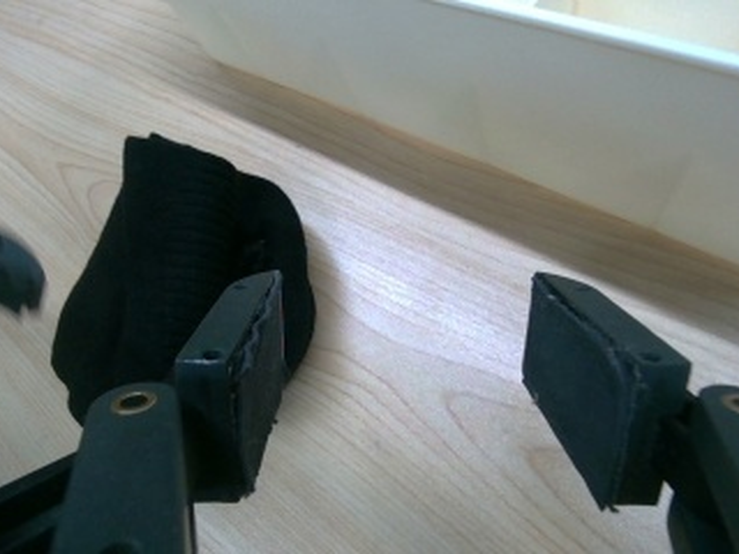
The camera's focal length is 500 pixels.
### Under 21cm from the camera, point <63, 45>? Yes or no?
No

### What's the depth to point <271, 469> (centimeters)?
16.3

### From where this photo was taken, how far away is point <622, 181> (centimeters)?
14.1

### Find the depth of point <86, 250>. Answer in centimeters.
22.4

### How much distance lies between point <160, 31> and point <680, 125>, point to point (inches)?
10.5

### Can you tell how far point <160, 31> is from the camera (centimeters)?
27.4

